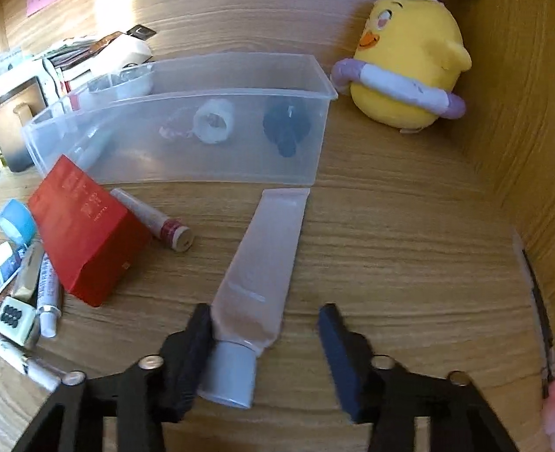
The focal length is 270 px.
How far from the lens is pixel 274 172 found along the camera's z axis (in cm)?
19.2

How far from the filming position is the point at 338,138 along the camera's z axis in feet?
0.85

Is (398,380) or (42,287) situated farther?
(42,287)

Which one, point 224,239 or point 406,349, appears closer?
point 406,349

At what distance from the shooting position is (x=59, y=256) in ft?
0.37

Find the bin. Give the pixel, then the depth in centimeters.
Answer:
[191, 99], 14.8 centimeters

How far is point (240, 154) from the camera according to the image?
18.1cm

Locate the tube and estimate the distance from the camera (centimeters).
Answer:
[264, 260], 14.3 centimeters

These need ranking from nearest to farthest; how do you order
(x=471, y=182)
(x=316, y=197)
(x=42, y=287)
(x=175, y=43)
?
1. (x=42, y=287)
2. (x=316, y=197)
3. (x=471, y=182)
4. (x=175, y=43)

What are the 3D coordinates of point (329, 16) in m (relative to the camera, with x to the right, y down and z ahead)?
(0.078, -0.301, 0.295)

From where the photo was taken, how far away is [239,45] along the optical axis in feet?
1.09

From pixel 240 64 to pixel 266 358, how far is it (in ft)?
0.94

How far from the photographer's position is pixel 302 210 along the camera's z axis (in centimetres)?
17.5

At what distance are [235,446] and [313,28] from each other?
44.5cm

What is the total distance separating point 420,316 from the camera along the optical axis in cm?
12.6

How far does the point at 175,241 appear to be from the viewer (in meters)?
0.14

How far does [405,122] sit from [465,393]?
0.27 meters

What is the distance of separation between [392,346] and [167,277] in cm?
12.5

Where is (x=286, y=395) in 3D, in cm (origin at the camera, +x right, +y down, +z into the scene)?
(0.5, 7.2, 9.9)
